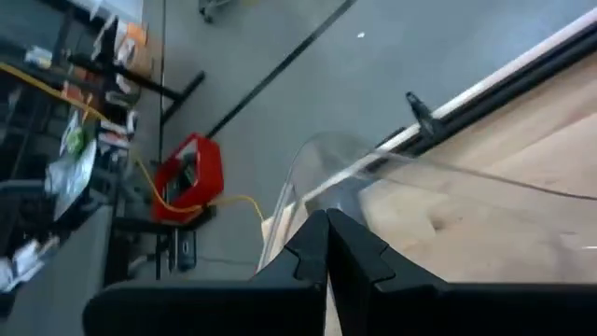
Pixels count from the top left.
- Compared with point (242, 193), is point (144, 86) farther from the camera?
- yes
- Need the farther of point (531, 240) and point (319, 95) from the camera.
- point (319, 95)
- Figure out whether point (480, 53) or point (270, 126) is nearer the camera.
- point (480, 53)
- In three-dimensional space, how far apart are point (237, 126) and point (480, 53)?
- 1.53 m
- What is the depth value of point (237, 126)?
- 2.16 m
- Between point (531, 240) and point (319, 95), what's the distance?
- 1.51 m
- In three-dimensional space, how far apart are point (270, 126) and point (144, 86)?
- 1.44 m
